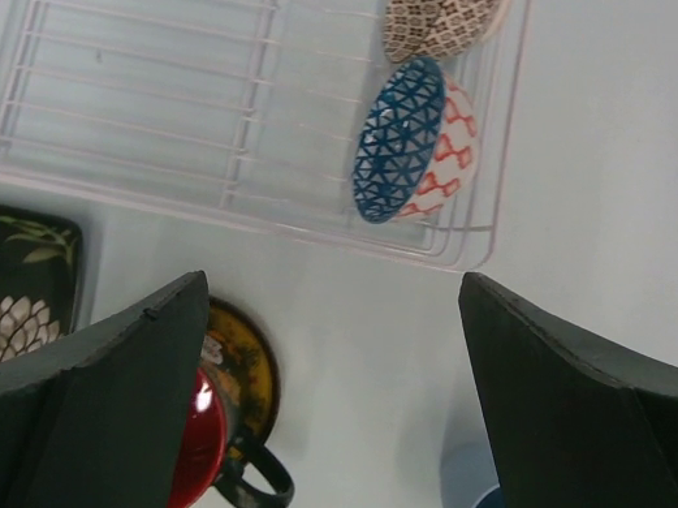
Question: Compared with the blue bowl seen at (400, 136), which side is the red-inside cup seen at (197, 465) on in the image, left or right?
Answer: left

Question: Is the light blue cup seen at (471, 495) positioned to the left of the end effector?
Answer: nope

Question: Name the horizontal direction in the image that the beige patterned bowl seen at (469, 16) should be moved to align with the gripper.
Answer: left

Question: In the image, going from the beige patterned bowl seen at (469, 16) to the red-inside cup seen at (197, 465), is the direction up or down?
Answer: down

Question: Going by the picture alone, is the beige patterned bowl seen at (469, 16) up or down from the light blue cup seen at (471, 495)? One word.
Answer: up

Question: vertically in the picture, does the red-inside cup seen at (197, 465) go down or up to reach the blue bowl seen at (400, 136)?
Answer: up

